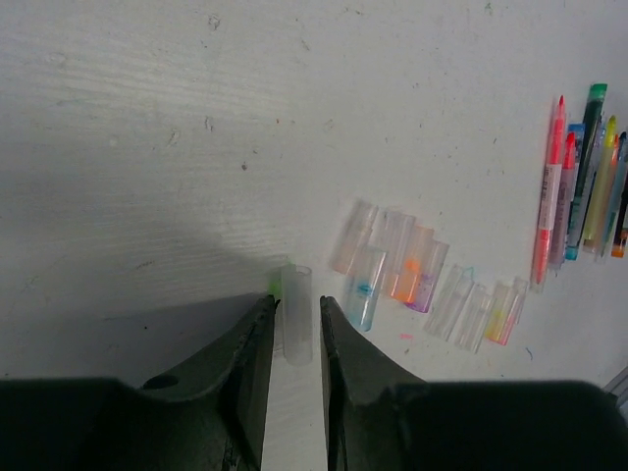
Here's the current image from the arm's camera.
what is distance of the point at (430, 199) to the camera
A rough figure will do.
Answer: 20 centimetres
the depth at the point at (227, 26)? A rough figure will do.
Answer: 12 centimetres
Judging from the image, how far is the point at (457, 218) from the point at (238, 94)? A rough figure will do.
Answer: 14 centimetres
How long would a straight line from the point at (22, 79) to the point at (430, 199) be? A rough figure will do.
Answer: 17 centimetres
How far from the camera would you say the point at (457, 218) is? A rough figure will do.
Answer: 22 centimetres
